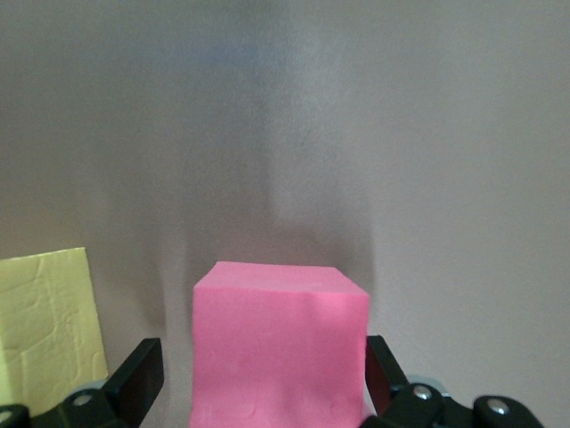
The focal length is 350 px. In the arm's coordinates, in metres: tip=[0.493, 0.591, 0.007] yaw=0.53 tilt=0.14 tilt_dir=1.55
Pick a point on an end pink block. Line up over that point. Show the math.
End pink block: pixel (279, 353)
Going straight down, the gripper lands at: (264, 341)
Error right in the image ≈ 0.004 m
Error up in the image ≈ 0.014 m, ignoring height (the point only appears below the landing spot because of the viewpoint)
Image right, in the arm's axes = (cos(yaw), sin(yaw)) = (cos(0.53), sin(0.53)) = (0.863, 0.506)
Image up, in the arm's axes = (-sin(yaw), cos(yaw)) = (-0.506, 0.863)
Move = error right × image right + error up × image up = 0.004 × (0.863, 0.506) + 0.014 × (-0.506, 0.863) = (-0.004, 0.014) m
Target = tip + move = (0.493, 0.591) + (-0.004, 0.014) = (0.489, 0.605) m
Length of the move = √((-0.004)² + 0.014²) = 0.015 m
Already lined up (within 0.02 m)? 0.015 < 0.02, so yes
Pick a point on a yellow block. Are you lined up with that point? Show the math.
Yellow block: pixel (49, 311)
Going straight down, the gripper lands at: (264, 341)
Error right in the image ≈ -0.084 m
Error up in the image ≈ 0.023 m
Image right, in the arm's axes = (cos(yaw), sin(yaw)) = (cos(0.53), sin(0.53)) = (0.863, 0.506)
Image up, in the arm's axes = (-sin(yaw), cos(yaw)) = (-0.506, 0.863)
Move = error right × image right + error up × image up = -0.084 × (0.863, 0.506) + 0.023 × (-0.506, 0.863) = (-0.084, -0.023) m
Target = tip + move = (0.493, 0.591) + (-0.084, -0.023) = (0.409, 0.568) m
Length of the move = √((-0.084)² + (-0.023)²) = 0.087 m
Lined up (within 0.02 m)? 0.087 ≥ 0.02, so no
